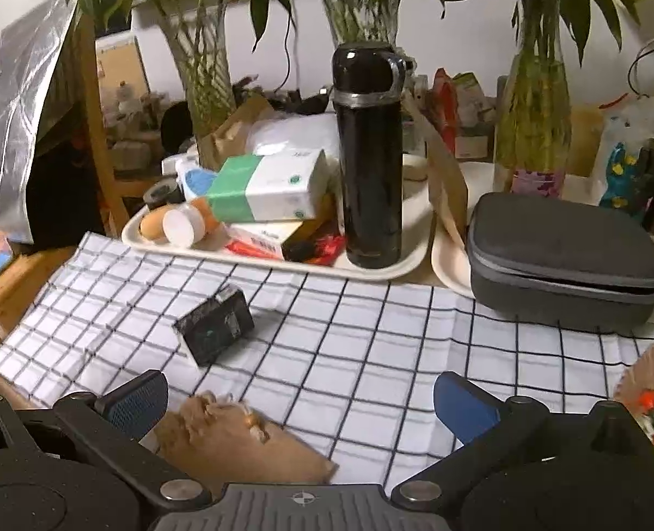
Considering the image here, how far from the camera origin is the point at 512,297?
13.49 inches

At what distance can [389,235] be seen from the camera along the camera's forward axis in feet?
1.433

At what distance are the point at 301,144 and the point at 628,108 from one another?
480 mm

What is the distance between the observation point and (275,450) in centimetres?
28.8

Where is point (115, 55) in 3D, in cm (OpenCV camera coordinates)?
(-71.5, -73.0, 113.3)

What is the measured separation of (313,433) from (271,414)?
0.137ft

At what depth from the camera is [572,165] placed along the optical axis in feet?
1.904

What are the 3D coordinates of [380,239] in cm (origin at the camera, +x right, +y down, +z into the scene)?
(5.7, -2.8, 43.7)

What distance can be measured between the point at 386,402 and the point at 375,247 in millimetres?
179

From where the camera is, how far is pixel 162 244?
20.77 inches

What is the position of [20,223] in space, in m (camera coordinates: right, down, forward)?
(-0.538, -0.079, 0.571)

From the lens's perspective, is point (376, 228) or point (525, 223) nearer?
point (525, 223)

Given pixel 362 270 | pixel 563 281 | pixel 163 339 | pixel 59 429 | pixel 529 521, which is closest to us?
pixel 529 521

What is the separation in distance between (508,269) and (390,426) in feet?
0.546

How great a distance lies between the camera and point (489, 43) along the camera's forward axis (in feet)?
2.692

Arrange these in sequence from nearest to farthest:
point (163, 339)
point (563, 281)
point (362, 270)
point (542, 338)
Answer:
point (563, 281)
point (542, 338)
point (163, 339)
point (362, 270)

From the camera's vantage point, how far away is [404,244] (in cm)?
48.0

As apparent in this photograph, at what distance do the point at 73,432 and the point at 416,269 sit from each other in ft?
1.351

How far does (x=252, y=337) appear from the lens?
1.305 feet

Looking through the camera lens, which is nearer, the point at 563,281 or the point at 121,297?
the point at 563,281

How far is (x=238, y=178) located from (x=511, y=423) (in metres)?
0.449

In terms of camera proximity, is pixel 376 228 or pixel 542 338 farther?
pixel 376 228

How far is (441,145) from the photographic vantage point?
43.6 cm
